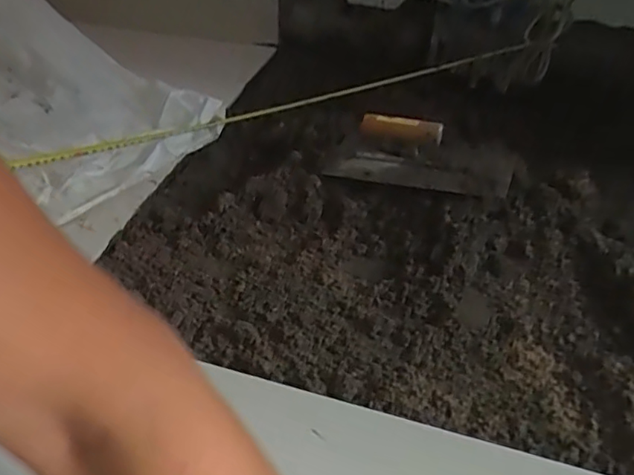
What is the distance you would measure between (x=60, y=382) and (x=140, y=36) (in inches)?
41.80

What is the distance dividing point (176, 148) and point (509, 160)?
0.435 m

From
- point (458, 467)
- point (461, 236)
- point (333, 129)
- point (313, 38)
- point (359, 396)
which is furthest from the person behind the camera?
point (313, 38)

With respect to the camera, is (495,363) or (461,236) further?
(461,236)

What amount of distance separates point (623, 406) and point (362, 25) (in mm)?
766

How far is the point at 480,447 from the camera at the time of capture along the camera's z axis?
488 millimetres

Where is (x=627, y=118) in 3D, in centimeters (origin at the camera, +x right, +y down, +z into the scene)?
(49.7, -19.1, 94.1)

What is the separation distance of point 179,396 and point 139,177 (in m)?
0.575

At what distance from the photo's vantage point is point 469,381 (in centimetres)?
56.1

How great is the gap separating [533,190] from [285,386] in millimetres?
409

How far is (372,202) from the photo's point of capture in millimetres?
717

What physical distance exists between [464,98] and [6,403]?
91.6 cm

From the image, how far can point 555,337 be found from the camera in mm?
602

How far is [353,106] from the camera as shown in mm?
905

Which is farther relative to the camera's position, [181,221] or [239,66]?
[239,66]

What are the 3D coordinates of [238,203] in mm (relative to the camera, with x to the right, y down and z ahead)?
(-103, -45, 730)

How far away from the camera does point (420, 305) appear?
2.071 feet

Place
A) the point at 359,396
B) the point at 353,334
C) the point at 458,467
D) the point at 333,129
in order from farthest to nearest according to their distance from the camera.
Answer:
the point at 333,129, the point at 353,334, the point at 359,396, the point at 458,467

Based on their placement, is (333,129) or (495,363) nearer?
(495,363)

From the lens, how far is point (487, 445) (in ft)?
1.601

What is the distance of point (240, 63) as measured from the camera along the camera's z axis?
3.642 ft

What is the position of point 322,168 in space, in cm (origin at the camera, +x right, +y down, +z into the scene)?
(0.7, -9.0, 73.7)

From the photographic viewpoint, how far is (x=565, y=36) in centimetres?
91.0
